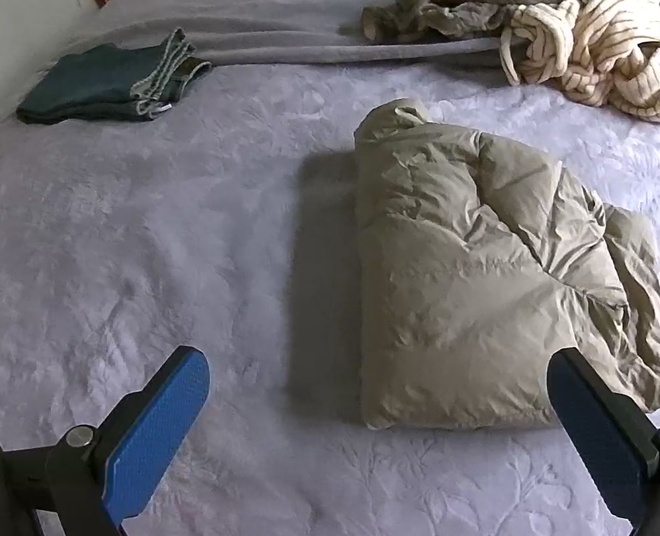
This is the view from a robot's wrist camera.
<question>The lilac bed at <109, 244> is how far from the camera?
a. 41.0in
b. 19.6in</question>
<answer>b</answer>
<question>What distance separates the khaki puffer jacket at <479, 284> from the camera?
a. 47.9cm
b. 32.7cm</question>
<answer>b</answer>
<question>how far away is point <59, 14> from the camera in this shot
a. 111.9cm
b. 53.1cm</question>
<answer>a</answer>
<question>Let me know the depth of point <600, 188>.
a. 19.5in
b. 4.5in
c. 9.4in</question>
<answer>a</answer>
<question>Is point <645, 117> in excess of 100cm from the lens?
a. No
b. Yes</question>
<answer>a</answer>
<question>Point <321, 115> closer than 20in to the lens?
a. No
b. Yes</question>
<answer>a</answer>
